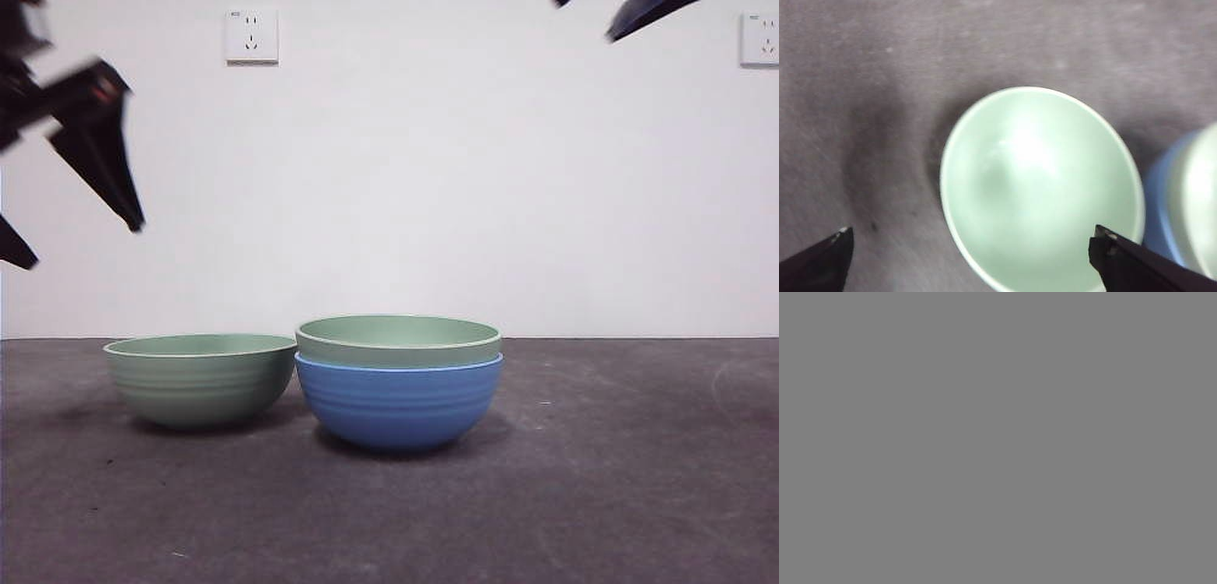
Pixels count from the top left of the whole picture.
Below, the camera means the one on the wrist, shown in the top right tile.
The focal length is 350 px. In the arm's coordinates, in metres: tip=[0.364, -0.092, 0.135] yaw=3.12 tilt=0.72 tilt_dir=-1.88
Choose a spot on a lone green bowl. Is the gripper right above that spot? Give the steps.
Lone green bowl: pixel (1042, 198)
Where the gripper would land: (930, 260)
Offset right in the image ≈ 0.086 m
Offset up in the image ≈ 0.048 m
Image right, in the arm's axes = (cos(yaw), sin(yaw)) = (cos(3.12), sin(3.12)) = (-1.000, 0.022)
Image up, in the arm's axes = (-sin(yaw), cos(yaw)) = (-0.022, -1.000)
Move = offset right × image right + offset up × image up = 0.086 × (-1.000, 0.022) + 0.048 × (-0.022, -1.000) = (-0.087, -0.046) m
Goal = tip + move = (0.364, -0.092) + (-0.087, -0.046) = (0.277, -0.138) m
Length of the move = √((-0.087)² + (-0.046)²) = 0.098 m
Lined up (within 0.02 m)? 0.098 ≥ 0.02, so no
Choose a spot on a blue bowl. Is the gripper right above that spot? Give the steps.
Blue bowl: pixel (1158, 214)
Where the gripper would land: (930, 260)
Offset right in the image ≈ 0.152 m
Offset up in the image ≈ 0.029 m
Image right, in the arm's axes = (cos(yaw), sin(yaw)) = (cos(3.12), sin(3.12)) = (-1.000, 0.022)
Image up, in the arm's axes = (-sin(yaw), cos(yaw)) = (-0.022, -1.000)
Move = offset right × image right + offset up × image up = 0.152 × (-1.000, 0.022) + 0.029 × (-0.022, -1.000) = (-0.153, -0.026) m
Goal = tip + move = (0.364, -0.092) + (-0.153, -0.026) = (0.211, -0.118) m
Length of the move = √((-0.153)² + (-0.026)²) = 0.155 m
Lined up (within 0.02 m)? 0.155 ≥ 0.02, so no
